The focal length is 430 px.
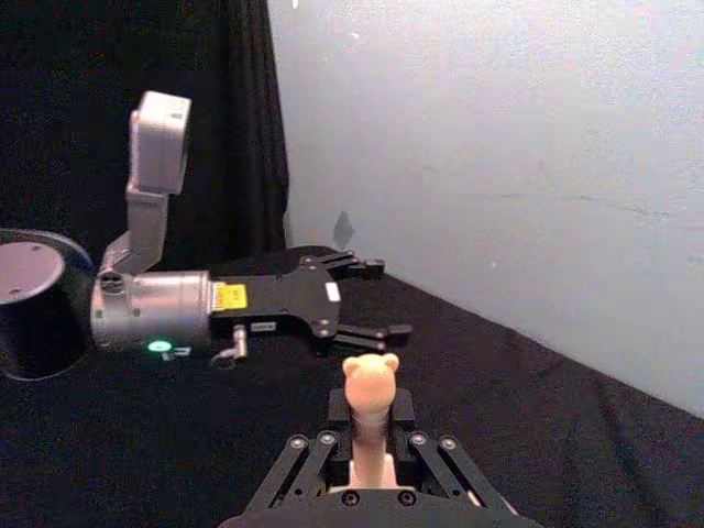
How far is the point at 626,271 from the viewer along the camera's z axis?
1.393ft

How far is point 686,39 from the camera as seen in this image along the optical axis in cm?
34.8

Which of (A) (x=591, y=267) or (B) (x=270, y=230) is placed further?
(B) (x=270, y=230)

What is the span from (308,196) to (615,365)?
627 millimetres

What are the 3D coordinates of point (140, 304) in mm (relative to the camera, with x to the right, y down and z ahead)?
(-142, 27, 292)

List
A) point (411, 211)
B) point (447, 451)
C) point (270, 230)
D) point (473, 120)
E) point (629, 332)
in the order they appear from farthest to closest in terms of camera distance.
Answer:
point (270, 230) > point (411, 211) > point (473, 120) > point (629, 332) > point (447, 451)

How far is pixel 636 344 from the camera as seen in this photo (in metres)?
0.43

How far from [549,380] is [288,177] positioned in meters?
0.68

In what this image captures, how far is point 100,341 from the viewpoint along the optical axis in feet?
0.95

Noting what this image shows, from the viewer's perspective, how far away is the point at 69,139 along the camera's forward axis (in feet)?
2.53

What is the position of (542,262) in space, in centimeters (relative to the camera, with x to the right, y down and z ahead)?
(22.3, -0.2, 49.8)

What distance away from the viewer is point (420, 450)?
12.6cm

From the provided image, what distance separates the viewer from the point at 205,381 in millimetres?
456

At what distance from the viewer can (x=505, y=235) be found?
1.744ft

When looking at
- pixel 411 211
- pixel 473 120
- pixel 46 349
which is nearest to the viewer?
pixel 46 349

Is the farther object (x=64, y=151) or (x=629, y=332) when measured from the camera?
(x=64, y=151)

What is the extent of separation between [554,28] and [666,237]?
23.0cm

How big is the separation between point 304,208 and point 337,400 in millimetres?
806

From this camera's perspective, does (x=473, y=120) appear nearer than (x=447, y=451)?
No

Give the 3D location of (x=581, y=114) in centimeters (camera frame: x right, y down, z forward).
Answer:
(23.0, -14.8, 42.7)

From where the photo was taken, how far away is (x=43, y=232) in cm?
30.4

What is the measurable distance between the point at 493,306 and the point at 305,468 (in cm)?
49.5

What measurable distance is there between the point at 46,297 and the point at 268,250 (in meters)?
0.72
